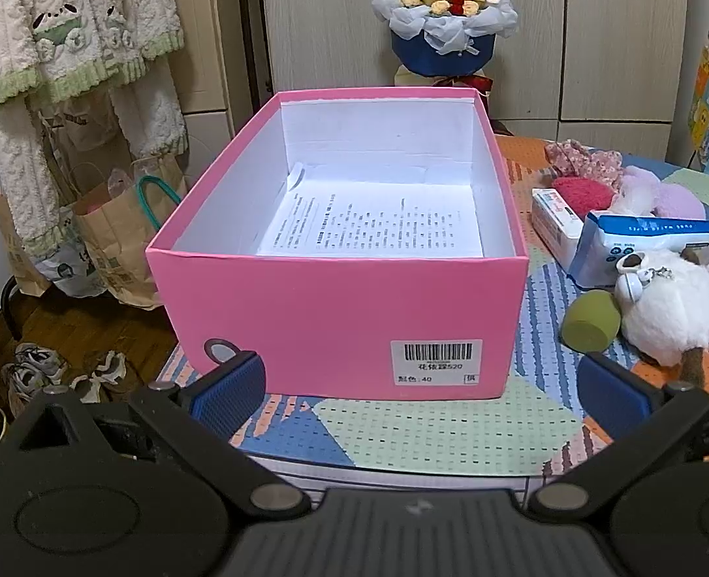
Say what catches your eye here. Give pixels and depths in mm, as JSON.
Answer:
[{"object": "red fuzzy ball", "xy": [583, 193], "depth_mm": 404}, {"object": "blue-white tissue pack", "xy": [645, 238], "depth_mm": 296}, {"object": "purple plush", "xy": [674, 200], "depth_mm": 390}, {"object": "open pink box", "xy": [338, 310], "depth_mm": 254}, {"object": "olive soft ball", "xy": [589, 322], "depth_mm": 292}]

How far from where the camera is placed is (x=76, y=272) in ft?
3.880

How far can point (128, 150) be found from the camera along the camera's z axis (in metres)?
1.258

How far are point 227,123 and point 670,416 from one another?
52.69 inches

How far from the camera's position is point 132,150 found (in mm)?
1187

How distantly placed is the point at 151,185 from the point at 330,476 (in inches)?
41.42

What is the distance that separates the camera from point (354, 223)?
458 millimetres

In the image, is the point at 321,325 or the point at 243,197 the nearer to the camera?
the point at 321,325

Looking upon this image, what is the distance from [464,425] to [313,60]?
0.984m

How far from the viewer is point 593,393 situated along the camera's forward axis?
0.120m

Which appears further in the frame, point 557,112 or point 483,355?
point 557,112

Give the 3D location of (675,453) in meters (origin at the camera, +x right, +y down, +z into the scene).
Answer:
(0.053, 0.030, 0.067)

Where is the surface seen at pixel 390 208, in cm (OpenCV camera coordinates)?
(3.4, -7.8, 47.1)

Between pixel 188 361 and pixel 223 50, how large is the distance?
1.093m

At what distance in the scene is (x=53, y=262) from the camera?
1147 millimetres

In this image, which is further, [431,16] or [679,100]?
[679,100]

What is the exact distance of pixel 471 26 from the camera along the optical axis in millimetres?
731

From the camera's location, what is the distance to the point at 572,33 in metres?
0.940
